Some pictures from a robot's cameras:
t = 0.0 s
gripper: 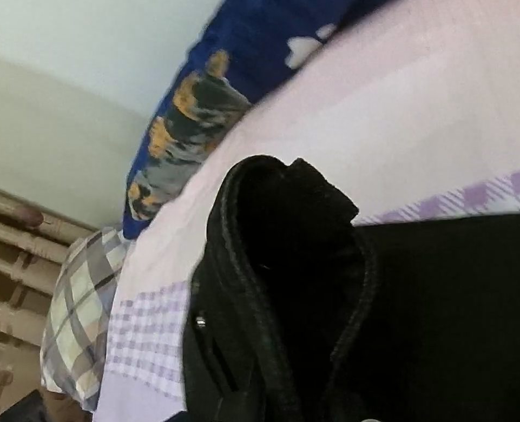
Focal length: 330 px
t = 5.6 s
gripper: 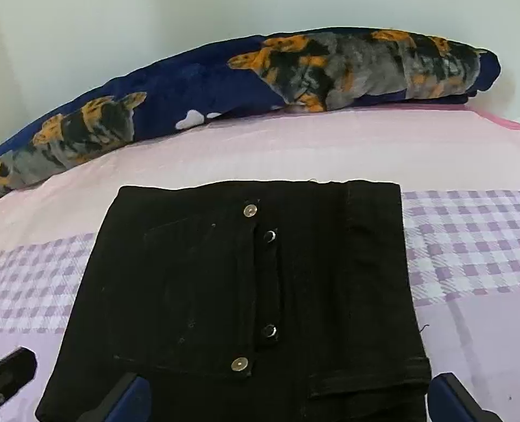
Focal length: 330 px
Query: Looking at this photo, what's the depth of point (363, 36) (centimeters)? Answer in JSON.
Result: {"answer_cm": 46.1}
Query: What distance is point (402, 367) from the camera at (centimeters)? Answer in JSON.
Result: {"answer_cm": 13.4}
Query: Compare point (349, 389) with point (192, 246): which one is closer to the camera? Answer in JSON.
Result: {"answer": "point (349, 389)"}
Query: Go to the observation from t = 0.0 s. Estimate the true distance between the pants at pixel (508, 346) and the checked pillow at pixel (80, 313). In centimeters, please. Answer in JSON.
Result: {"answer_cm": 87.9}
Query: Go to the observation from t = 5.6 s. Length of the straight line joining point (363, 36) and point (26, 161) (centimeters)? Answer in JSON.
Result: {"answer_cm": 61.4}
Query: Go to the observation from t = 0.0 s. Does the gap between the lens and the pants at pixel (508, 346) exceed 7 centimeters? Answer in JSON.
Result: {"answer": true}
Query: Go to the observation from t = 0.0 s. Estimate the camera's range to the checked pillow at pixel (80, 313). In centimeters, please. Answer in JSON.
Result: {"answer_cm": 74.0}
